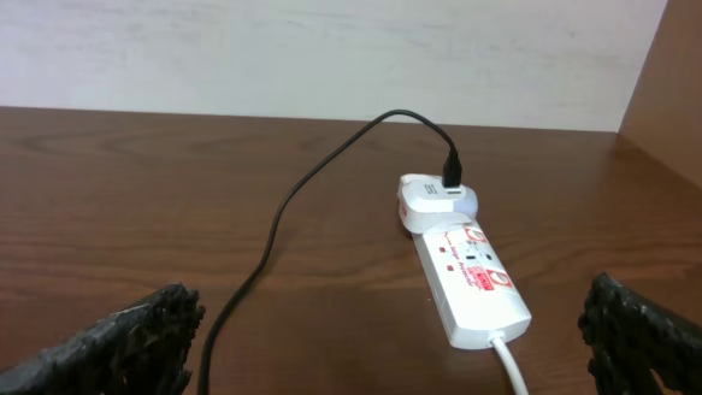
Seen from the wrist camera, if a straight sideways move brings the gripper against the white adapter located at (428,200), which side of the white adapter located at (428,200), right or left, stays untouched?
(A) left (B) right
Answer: B
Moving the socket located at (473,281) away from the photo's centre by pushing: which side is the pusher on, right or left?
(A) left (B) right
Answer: A
